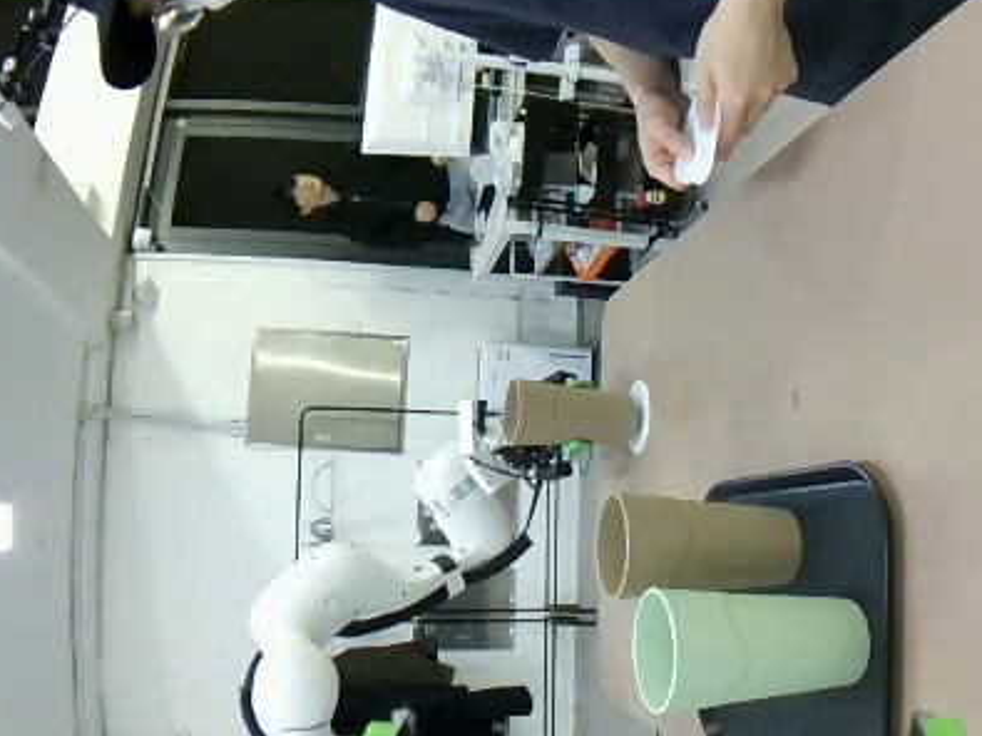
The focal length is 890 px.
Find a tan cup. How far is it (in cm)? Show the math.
Position in the image: (655, 540)
Opposite edges: (597, 545), (801, 545)
Apparent span = 801 - 597 = 204 px
Physical span ~ 17.1 cm
Depth = focal length * physical span / apparent span = 890 * 17.1 / 204 = 74.6 cm
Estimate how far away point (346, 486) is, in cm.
442.7
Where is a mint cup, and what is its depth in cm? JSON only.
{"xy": [704, 647], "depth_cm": 58.0}
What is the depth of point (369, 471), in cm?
446.4
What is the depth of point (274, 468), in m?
4.343
